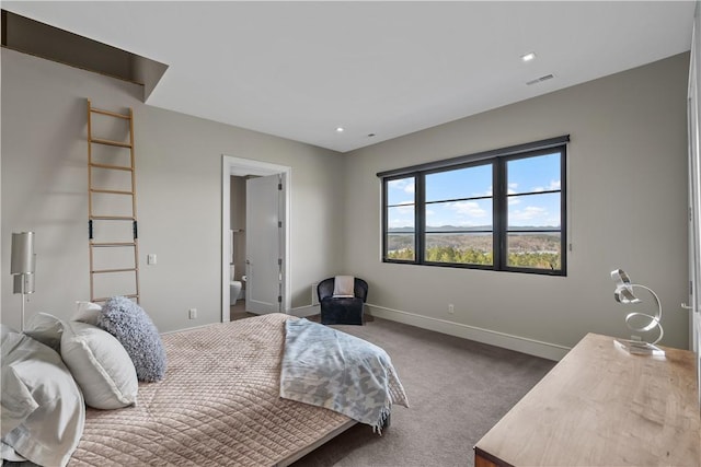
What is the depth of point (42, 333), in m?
1.623
